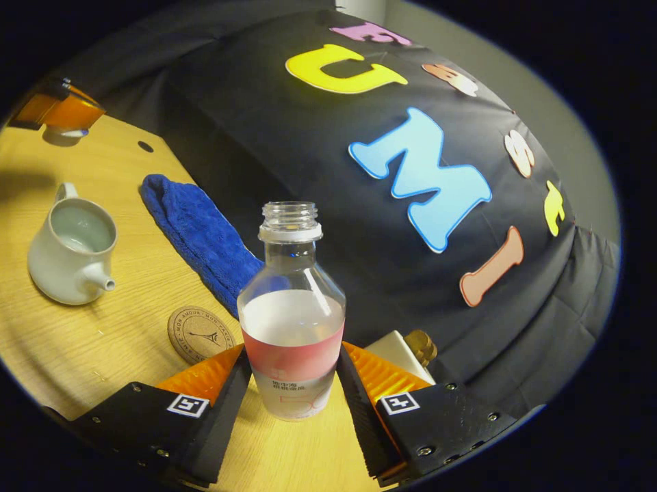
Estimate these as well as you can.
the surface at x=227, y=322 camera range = 245mm
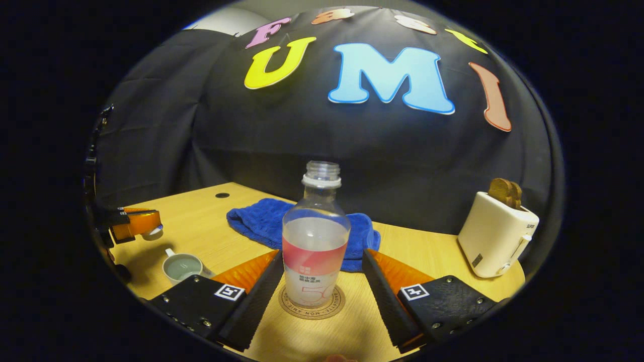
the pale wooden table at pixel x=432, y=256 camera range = 255mm
